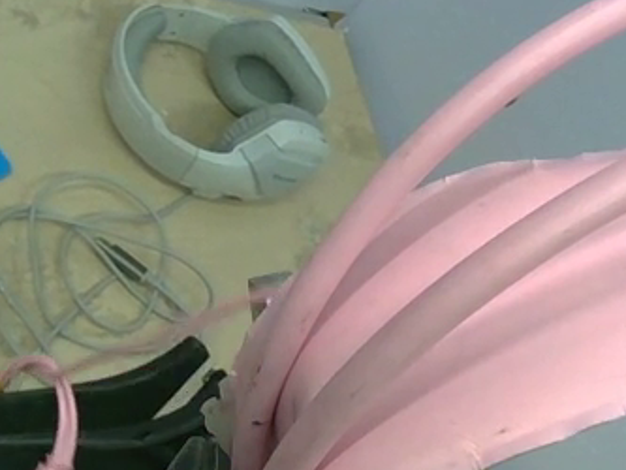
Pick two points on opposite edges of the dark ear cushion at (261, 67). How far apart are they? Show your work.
Actual size: about 9.8 cm
Edges: (205, 67), (309, 67)
Size in pixels = 309 - 205 = 104 px
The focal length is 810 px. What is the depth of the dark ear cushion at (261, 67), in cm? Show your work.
Distance from the camera = focal length * actual size / size in pixels = 810 * 9.8 / 104 = 76.3 cm
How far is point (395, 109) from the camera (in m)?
0.927
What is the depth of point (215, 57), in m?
0.740
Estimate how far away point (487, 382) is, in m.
0.094
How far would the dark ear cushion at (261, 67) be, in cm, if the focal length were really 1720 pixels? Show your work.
Distance from the camera = focal length * actual size / size in pixels = 1720 * 9.8 / 104 = 162.1 cm
